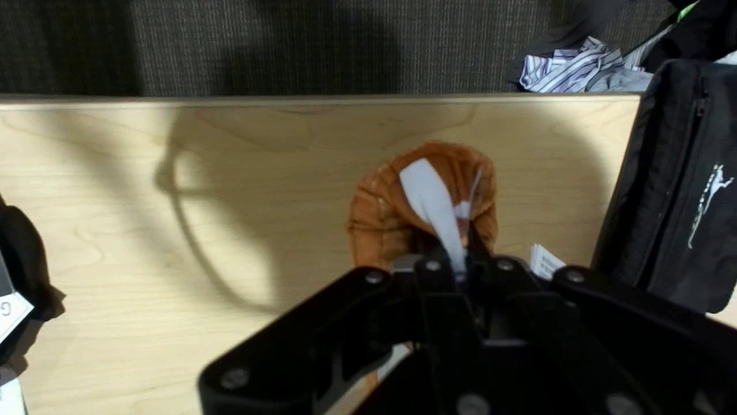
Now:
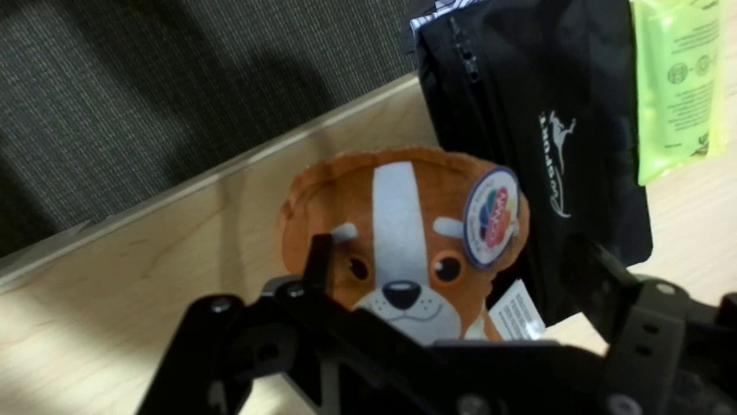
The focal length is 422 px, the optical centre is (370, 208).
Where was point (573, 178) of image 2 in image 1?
[707, 221]
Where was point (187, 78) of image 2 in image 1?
[316, 16]
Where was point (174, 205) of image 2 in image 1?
[432, 105]
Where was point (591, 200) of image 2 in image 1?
[709, 244]
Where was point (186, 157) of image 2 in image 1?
[281, 83]
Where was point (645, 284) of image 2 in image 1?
on the gripper
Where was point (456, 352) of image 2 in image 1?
on the gripper
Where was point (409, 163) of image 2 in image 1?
moved
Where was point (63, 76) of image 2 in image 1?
out of view
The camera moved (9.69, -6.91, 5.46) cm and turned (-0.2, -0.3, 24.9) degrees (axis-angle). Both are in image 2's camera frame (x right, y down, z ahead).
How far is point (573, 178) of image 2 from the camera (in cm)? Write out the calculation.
Match in image 1: (707, 221)
Lens distortion: small
Corrected for the turn = (707, 221) rotated by (0.2, 0.3, -24.9) degrees = (684, 75)
Shift in x = 684 - 573 = 111 px
Pixels from centre = 684 - 370 = 314 px
Depth = (focal length * move right - pixels from centre * move ahead) / shift = (422 * 9.69 - 314 * 5.46) / 111 = (4089.18 - 1714.44) / 111 = 2374.74 / 111 = 21.4 cm
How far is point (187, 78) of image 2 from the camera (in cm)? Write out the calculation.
Match in image 1: (316, 16)
Lens distortion: small
Corrected for the turn = (316, 16) rotated by (0.2, 0.3, -24.9) degrees = (242, 55)
Shift in x = 242 - 187 = 55 px
Pixels from centre = 242 - 370 = -128 px
Depth = (focal length * move right - pixels from centre * move ahead) / shift = (422 * 9.69 - (-128) * 5.46) / 55 = (4089.18 - (-698.88)) / 55 = 4788.06 / 55 = 87.1 cm
